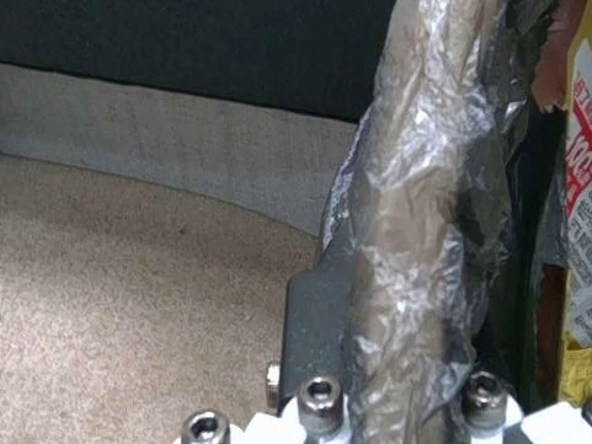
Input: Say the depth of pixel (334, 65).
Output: 43.6 centimeters from the camera.
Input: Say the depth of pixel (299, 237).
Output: 61.0 centimeters from the camera.
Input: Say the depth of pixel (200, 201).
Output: 63.7 centimeters from the camera.
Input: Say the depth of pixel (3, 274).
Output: 58.6 centimeters from the camera.
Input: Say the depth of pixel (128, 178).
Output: 65.4 centimeters from the camera.
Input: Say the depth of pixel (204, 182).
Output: 62.8 centimeters from the camera.
